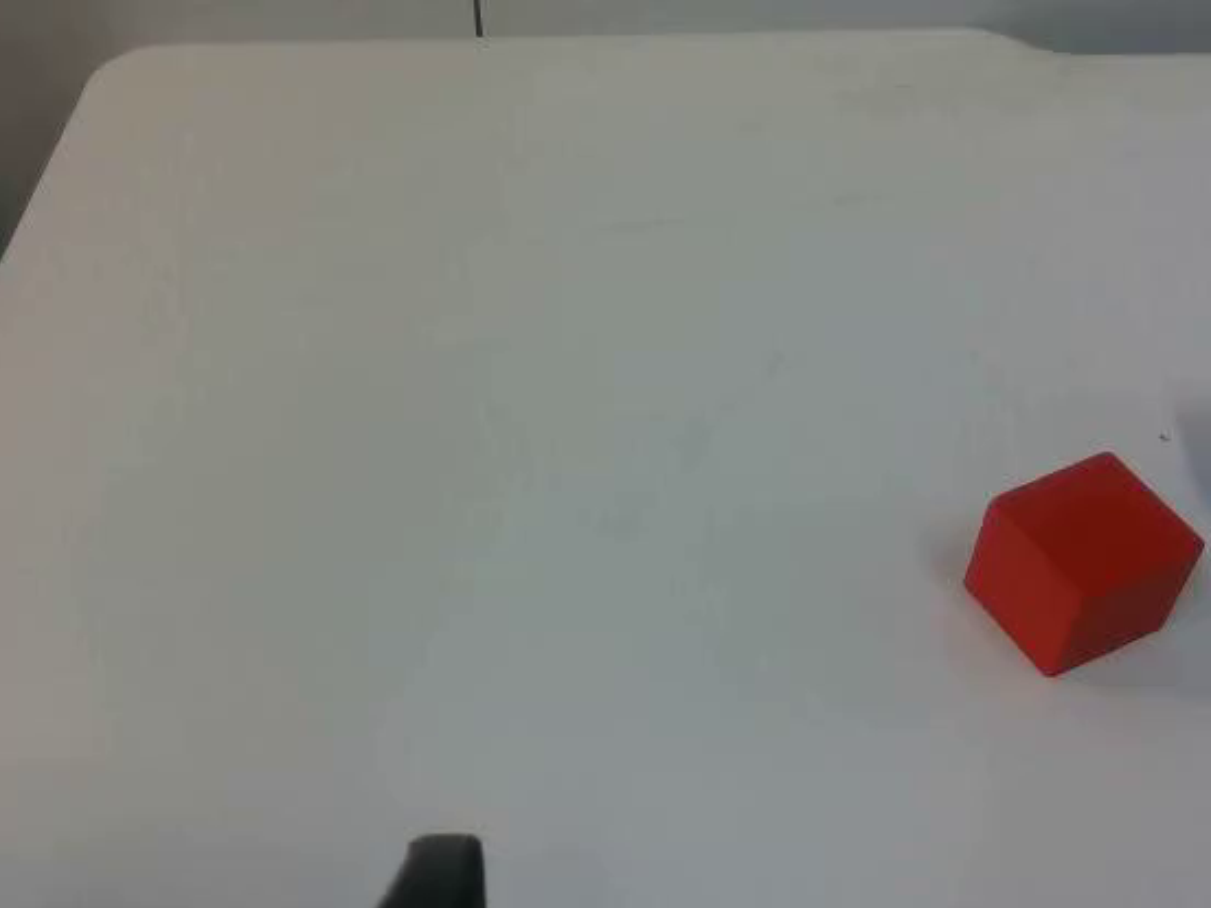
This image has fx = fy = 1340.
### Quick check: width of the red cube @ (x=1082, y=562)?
7 cm

